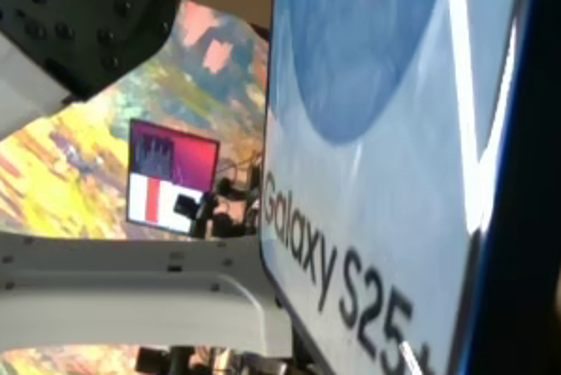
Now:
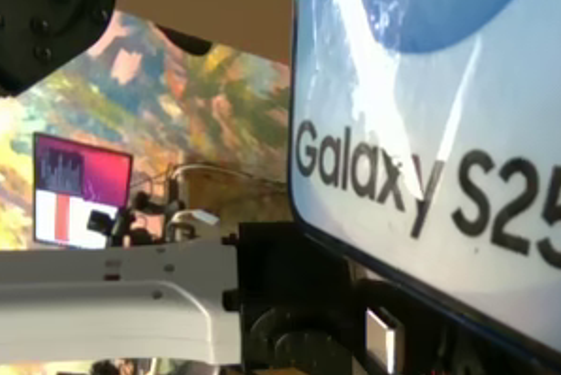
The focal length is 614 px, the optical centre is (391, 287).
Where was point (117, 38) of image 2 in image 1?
[210, 29]
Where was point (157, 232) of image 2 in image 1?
[238, 217]
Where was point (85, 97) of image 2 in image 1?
[179, 85]
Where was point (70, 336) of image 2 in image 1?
[134, 322]
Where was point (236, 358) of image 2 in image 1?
[287, 353]
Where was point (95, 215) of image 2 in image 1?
[181, 199]
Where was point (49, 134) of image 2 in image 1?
[144, 120]
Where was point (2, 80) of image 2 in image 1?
[74, 86]
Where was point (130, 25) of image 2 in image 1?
[222, 17]
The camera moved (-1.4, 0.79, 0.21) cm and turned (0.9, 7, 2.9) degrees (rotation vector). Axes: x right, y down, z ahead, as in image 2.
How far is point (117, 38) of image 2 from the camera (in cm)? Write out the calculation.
Same point in image 1: (210, 29)
Lens distortion: small
Corrected for the turn = (210, 29) rotated by (-0.9, -7, -2.9) degrees = (113, 40)
Parallax in x = 113 - 117 = -4 px, too small to triangulate
Estimated depth ≈ 215.9 cm
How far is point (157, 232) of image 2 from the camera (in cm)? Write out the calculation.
Same point in image 1: (238, 217)
Lens distortion: small
Corrected for the turn = (238, 217) rotated by (-0.9, -7, -2.9) degrees = (152, 234)
Parallax in x = 152 - 157 = -5 px, too small to triangulate
Estimated depth ≈ 200.2 cm
